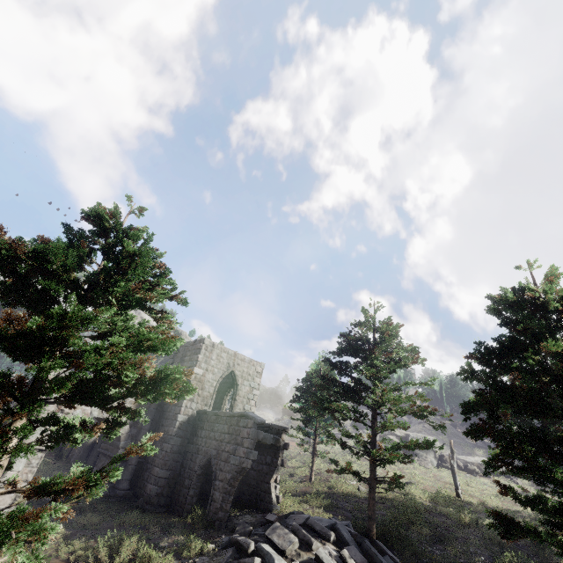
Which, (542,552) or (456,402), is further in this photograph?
(456,402)

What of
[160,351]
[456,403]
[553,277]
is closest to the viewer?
[160,351]

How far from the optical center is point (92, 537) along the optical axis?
38.5ft

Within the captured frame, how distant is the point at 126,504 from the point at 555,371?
65.3 feet

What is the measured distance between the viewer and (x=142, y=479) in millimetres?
16703

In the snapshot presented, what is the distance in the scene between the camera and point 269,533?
35.3 ft

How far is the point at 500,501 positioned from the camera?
23031 millimetres

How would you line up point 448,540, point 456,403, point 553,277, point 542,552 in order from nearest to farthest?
point 553,277, point 448,540, point 542,552, point 456,403

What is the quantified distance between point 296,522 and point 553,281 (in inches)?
510

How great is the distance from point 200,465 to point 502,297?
1627cm

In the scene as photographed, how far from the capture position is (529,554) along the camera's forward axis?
46.6ft

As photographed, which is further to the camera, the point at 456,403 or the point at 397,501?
the point at 456,403

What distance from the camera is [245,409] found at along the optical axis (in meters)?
20.9

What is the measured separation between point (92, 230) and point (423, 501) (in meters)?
26.2

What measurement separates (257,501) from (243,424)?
16.1 feet

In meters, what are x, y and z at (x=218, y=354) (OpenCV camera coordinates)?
(-4.58, 5.35, 20.48)

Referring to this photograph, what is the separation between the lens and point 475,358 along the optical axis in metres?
8.82

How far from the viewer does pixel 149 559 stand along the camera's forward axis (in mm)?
9875

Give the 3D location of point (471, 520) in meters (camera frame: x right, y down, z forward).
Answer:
(11.37, 14.26, 16.81)

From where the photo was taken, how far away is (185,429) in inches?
687

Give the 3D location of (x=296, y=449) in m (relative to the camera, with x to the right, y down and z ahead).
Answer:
(2.12, 23.05, 38.72)

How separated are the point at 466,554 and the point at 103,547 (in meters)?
15.4

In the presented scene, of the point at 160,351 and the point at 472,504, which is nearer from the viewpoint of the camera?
the point at 160,351
